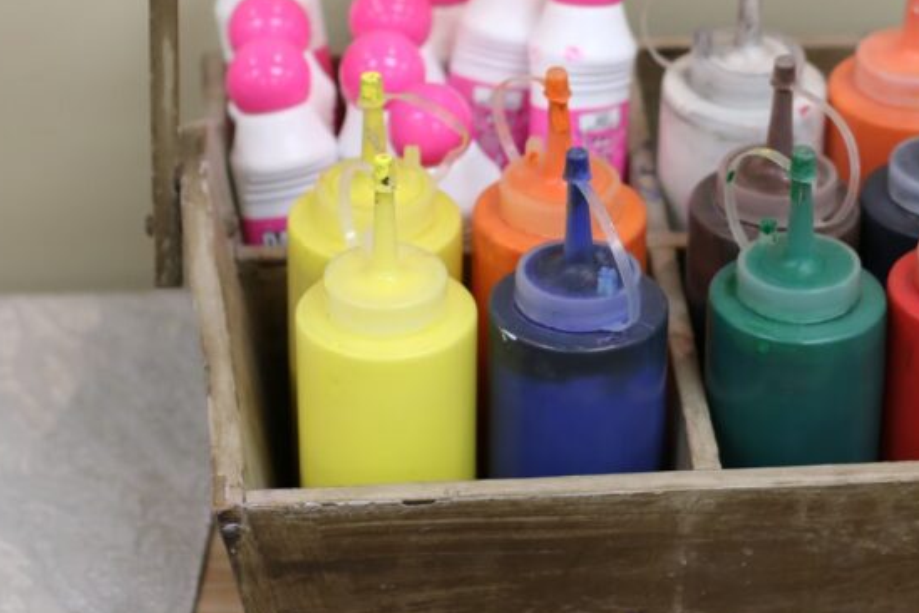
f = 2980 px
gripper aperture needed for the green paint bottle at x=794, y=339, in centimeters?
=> Probably around 5.4 centimeters.
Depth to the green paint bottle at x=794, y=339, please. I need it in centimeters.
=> 88.6 centimeters or so.
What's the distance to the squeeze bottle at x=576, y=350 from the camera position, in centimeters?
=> Roughly 87.4 centimeters from the viewpoint.
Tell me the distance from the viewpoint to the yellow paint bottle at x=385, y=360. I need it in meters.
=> That's 0.875 meters.
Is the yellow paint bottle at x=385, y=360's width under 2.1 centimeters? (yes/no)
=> No
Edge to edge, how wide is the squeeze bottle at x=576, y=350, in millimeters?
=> Around 52 millimeters across.
